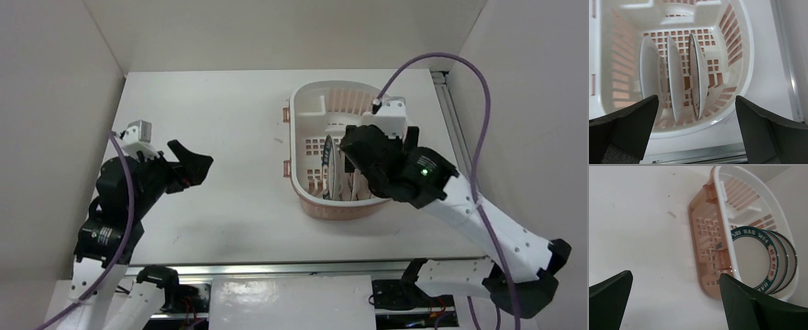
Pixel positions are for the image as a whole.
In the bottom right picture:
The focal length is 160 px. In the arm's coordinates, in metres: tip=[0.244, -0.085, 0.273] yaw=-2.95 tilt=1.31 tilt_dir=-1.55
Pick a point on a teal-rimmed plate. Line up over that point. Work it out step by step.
Teal-rimmed plate: at (752, 234)
Going straight down, the gripper lands at: (615, 300)
Error right in the image ≈ 0.286 m
Error up in the image ≈ 0.175 m
Image right, in the arm's axes = (cos(yaw), sin(yaw)) = (cos(-2.95), sin(-2.95)) = (-0.982, -0.190)
Image up, in the arm's axes = (-sin(yaw), cos(yaw)) = (0.190, -0.982)
Move = error right × image right + error up × image up = 0.286 × (-0.982, -0.190) + 0.175 × (0.190, -0.982) = (-0.248, -0.226) m
Target = tip + move = (0.244, -0.085) + (-0.248, -0.226) = (-0.004, -0.311) m
Length of the move = √((-0.248)² + (-0.226)²) = 0.336 m
Already lined up (within 0.02 m)? 0.336 ≥ 0.02, so no
